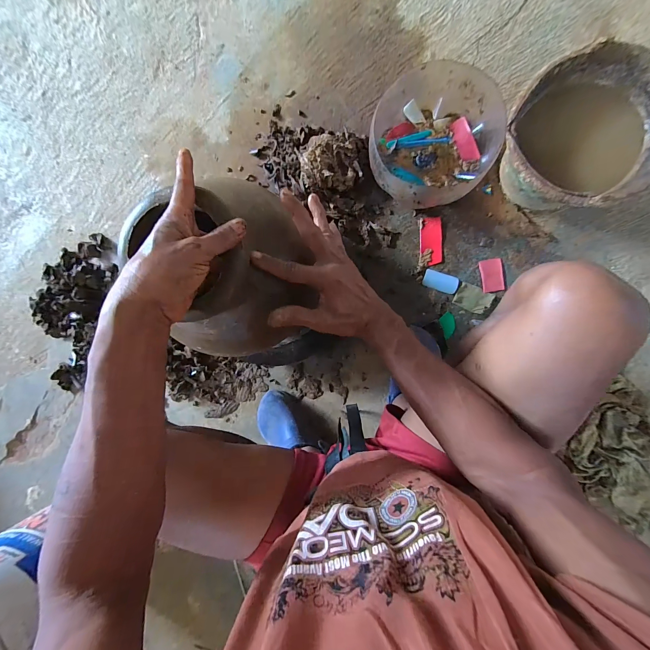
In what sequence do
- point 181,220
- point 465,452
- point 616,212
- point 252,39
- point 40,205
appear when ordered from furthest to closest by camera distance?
point 40,205, point 252,39, point 616,212, point 465,452, point 181,220

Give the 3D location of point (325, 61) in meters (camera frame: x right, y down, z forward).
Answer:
(0.002, -0.622, 0.688)

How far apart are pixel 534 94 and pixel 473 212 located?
0.212m

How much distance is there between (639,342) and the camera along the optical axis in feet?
0.867

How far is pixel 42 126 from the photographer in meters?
0.769

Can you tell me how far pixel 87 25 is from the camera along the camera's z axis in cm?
74.2

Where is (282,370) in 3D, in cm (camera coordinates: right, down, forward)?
(-10.6, 11.2, 72.2)

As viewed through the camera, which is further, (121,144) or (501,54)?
(121,144)

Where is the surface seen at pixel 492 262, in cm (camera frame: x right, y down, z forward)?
(37.3, -13.9, 65.0)

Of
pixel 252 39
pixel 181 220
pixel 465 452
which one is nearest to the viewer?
pixel 181 220

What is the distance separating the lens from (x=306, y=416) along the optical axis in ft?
2.326

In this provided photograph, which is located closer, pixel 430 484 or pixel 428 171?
pixel 430 484

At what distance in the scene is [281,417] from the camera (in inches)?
26.18

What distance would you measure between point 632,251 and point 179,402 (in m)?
1.103

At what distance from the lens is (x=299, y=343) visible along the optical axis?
0.632m

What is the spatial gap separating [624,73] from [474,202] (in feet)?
0.911

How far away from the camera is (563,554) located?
0.202 metres

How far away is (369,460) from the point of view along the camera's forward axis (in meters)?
0.369

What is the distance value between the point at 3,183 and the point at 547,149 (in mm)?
1334

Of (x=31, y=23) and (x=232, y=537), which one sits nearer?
(x=232, y=537)

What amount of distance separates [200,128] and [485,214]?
0.709 metres

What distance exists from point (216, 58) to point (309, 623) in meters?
1.024

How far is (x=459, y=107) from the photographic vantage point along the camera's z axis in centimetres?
62.5
